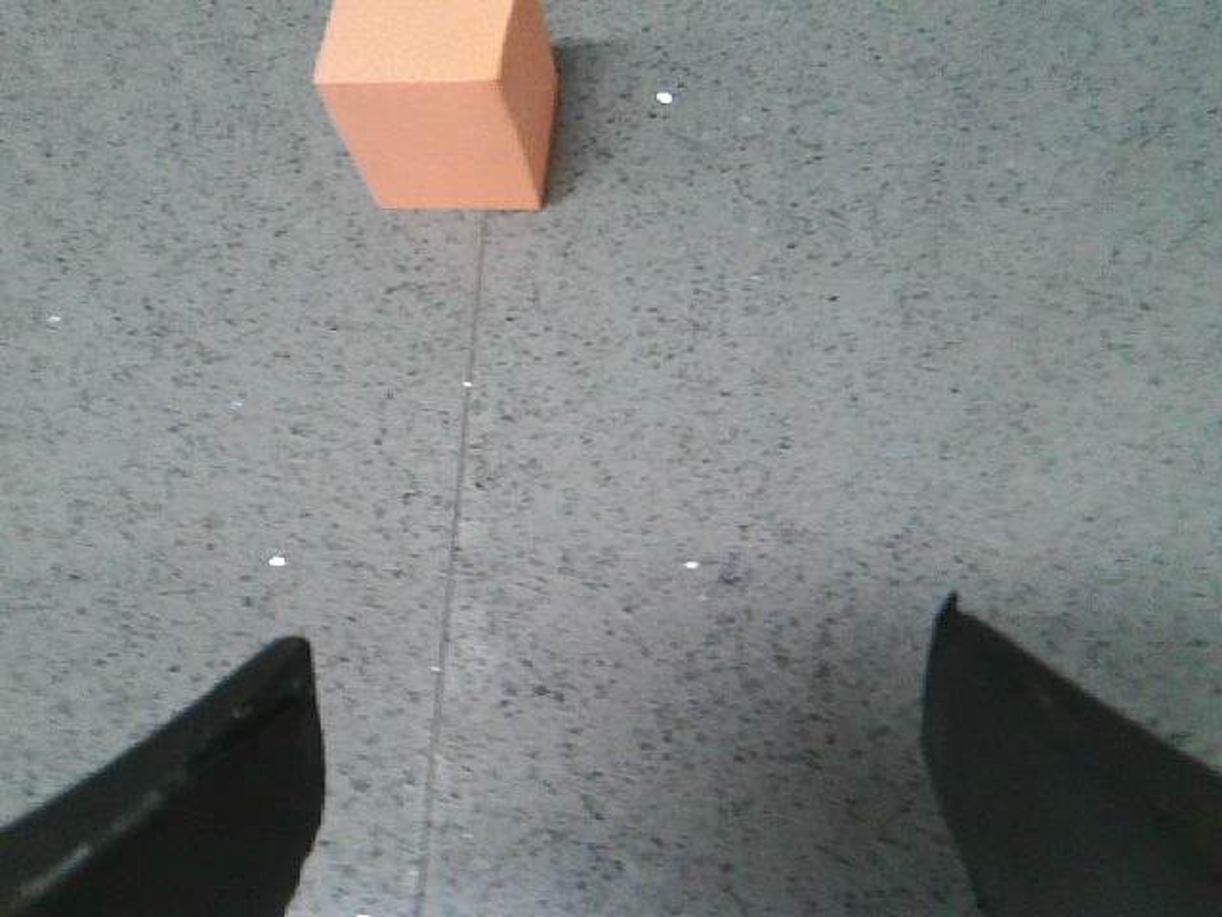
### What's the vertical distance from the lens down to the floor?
Approx. 10.7 inches

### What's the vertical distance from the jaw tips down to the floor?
Approx. 6.0 inches

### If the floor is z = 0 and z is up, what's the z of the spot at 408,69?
Approx. 2.4 inches

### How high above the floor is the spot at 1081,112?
Approx. 0.0 inches

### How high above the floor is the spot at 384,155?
Approx. 1.1 inches

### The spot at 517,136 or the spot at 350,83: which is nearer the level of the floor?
The spot at 517,136

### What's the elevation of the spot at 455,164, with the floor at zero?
Approx. 1.0 inches

